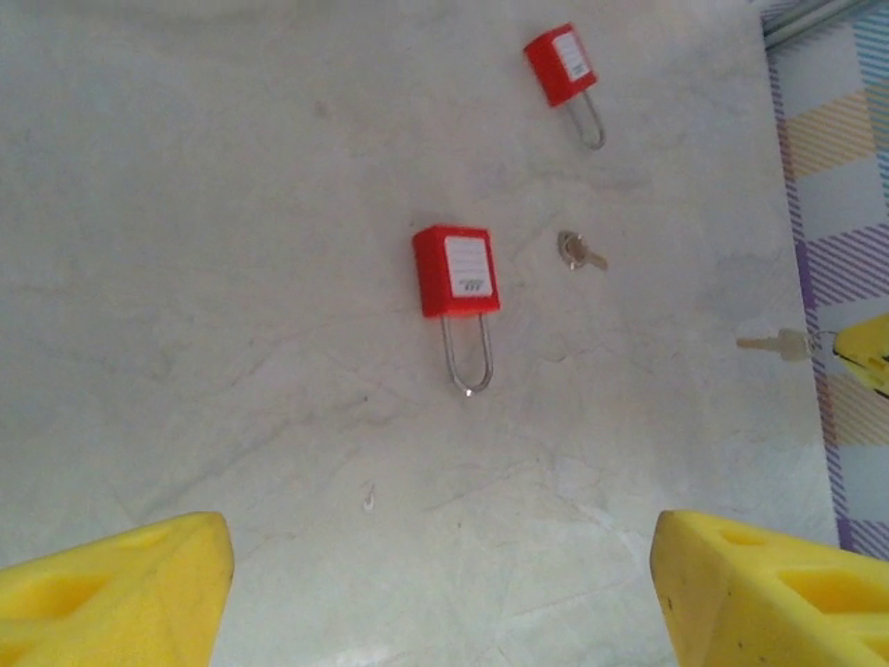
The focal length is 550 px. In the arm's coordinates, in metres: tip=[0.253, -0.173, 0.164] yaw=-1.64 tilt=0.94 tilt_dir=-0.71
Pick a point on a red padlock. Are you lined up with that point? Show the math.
Red padlock: pixel (557, 54)
Spot straight below the gripper: (189, 505)
Gap right in the image ≈ 0.195 m
Gap up in the image ≈ 0.282 m
Image right, in the arm's axes = (cos(yaw), sin(yaw)) = (cos(-1.64), sin(-1.64)) = (-0.069, -0.998)
Image up, in the arm's axes = (-sin(yaw), cos(yaw)) = (0.998, -0.069)
Move = gap right × image right + gap up × image up = 0.195 × (-0.069, -0.998) + 0.282 × (0.998, -0.069) = (0.268, -0.214) m
Target = tip + move = (0.253, -0.173) + (0.268, -0.214) = (0.521, -0.387) m
Distance to move = √(0.268² + (-0.214)²) = 0.343 m
Lined up (within 0.02 m)? 0.343 ≥ 0.02, so no
